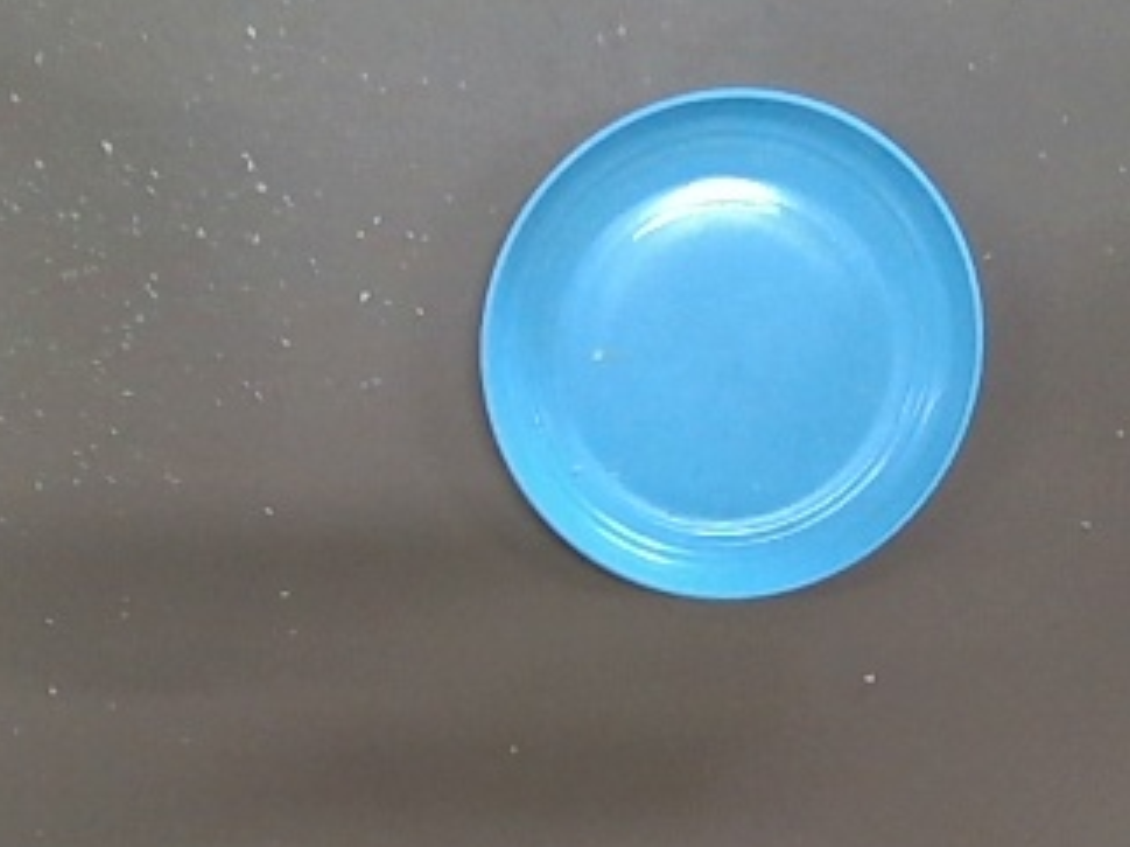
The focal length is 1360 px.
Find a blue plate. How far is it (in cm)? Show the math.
Pixel: (736, 299)
Edge pixels: (732, 89), (732, 596)
Apparent span = 596 - 89 = 507 px
Physical span: about 19.8 cm
Distance from the camera = focal length * physical span / apparent span = 1360 * 19.8 / 507 = 53.1 cm
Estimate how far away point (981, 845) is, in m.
0.628
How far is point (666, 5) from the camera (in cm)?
51.6
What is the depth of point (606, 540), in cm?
55.7
